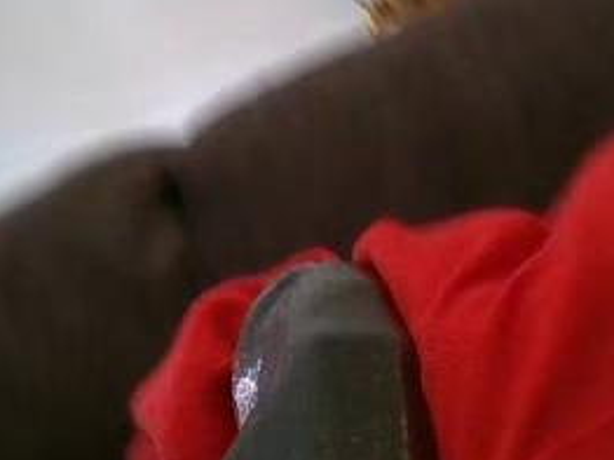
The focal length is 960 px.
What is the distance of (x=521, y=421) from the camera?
6.0cm

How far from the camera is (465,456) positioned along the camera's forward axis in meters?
0.060

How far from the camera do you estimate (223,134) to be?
2.063 ft

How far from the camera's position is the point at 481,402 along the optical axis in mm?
62

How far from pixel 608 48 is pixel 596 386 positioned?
0.501 m

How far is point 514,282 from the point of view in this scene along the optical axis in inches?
2.79

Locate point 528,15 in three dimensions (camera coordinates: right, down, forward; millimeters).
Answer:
(128, -124, 547)

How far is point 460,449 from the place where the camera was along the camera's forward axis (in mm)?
61

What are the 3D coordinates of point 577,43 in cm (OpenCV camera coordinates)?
(15.3, -10.5, 53.2)

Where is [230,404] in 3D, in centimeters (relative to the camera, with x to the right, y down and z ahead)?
(-0.8, 1.8, 10.0)

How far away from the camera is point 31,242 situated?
653 mm

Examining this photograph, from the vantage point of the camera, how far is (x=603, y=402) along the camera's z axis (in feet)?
0.199

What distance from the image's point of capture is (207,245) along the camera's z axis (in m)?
0.618
